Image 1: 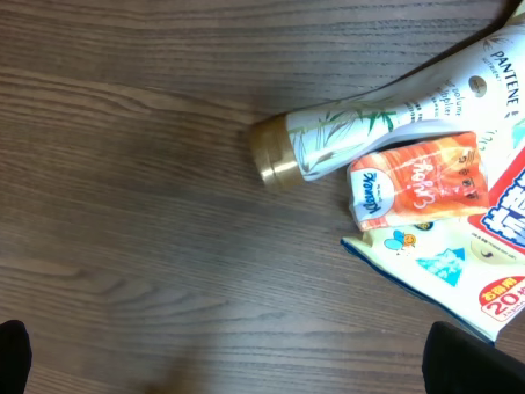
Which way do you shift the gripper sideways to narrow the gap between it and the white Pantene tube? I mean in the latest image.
right
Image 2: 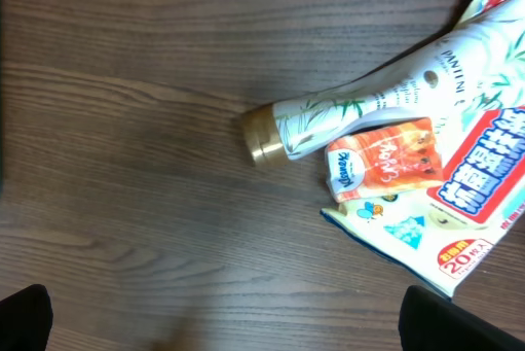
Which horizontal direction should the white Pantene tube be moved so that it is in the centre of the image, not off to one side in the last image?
left
